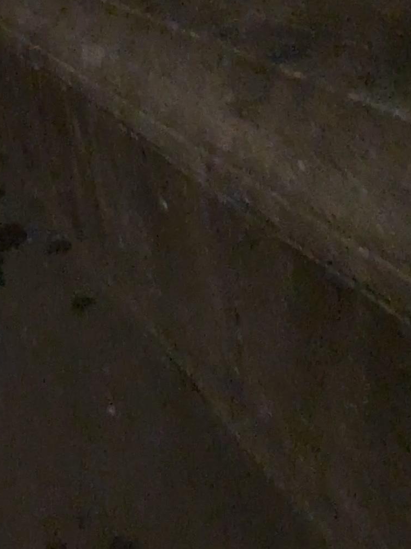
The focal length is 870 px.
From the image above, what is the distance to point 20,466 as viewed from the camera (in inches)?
69.5

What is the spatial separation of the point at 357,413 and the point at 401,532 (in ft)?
0.59

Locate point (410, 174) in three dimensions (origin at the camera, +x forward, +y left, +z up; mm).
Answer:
(1094, -252, 123)

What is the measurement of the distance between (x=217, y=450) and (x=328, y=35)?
0.84 m

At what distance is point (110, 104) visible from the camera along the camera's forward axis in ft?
6.02

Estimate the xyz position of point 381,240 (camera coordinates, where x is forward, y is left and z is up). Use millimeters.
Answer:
(1095, -217, 42)

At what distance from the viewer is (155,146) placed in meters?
1.65

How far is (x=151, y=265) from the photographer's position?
189 cm

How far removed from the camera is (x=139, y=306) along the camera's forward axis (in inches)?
81.4

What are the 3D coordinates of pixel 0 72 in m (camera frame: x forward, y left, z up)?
(2.68, 0.64, 0.63)

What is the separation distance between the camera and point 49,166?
8.09 ft

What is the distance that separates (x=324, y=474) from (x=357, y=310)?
380 millimetres

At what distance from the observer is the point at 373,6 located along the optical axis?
4.19 ft

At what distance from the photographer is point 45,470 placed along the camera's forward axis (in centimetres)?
175

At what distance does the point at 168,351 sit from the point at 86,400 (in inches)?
8.6

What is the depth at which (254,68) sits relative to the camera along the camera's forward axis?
1.42 metres
